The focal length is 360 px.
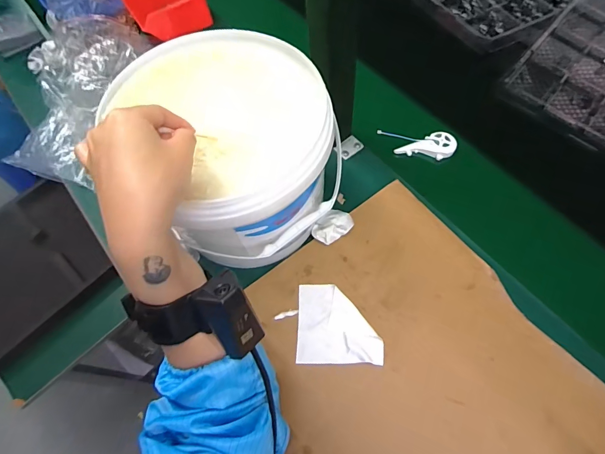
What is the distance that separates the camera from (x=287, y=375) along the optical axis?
415 millimetres

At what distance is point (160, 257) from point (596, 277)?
1.749 feet

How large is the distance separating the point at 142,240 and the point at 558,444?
0.45m

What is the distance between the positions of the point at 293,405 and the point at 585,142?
22.05 inches

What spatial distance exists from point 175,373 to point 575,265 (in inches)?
20.43

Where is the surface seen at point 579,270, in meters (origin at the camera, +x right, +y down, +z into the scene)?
(0.386, 0.060, 0.470)

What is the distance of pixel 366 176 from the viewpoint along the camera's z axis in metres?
0.53

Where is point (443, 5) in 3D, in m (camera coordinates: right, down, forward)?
(0.279, -0.436, 0.687)

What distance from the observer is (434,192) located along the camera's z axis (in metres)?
0.63

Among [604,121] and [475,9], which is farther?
[475,9]

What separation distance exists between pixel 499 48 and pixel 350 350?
0.60 meters

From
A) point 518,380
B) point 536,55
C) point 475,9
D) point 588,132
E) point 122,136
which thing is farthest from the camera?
point 475,9

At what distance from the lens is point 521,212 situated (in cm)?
54.0

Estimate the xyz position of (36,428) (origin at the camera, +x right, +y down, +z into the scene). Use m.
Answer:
(-0.813, 0.621, 1.183)

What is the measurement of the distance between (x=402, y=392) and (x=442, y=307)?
0.11m

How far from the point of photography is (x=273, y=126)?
37.0 centimetres

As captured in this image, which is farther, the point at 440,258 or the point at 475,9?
the point at 475,9

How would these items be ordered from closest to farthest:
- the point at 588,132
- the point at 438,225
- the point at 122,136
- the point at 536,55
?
the point at 122,136, the point at 438,225, the point at 588,132, the point at 536,55

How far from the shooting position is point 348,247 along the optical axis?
1.569 feet

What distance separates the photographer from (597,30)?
0.62 metres

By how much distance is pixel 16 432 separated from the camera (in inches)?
45.98

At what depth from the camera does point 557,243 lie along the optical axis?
0.50 metres

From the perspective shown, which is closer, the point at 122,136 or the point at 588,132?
the point at 122,136
